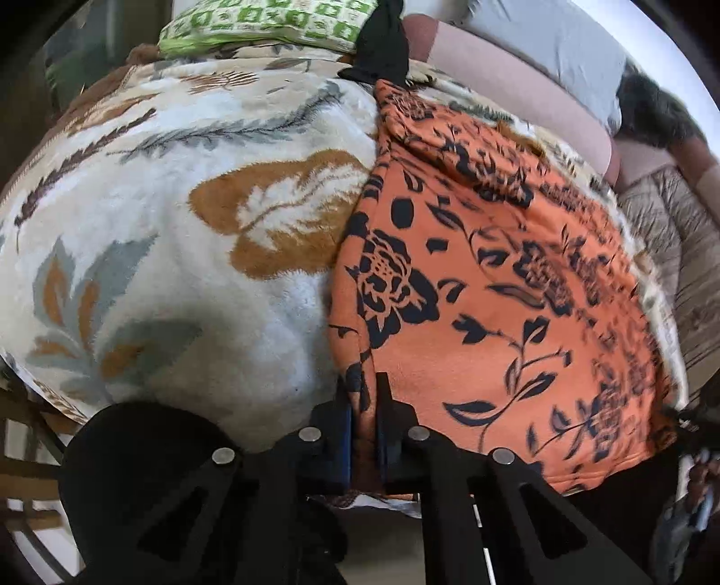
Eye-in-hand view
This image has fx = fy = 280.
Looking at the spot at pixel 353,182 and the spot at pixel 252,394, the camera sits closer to the spot at pixel 252,394.
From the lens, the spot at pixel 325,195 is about 169 millimetres away.
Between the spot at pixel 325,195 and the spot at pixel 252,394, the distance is 128 millimetres.
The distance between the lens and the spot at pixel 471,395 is 133 millimetres.
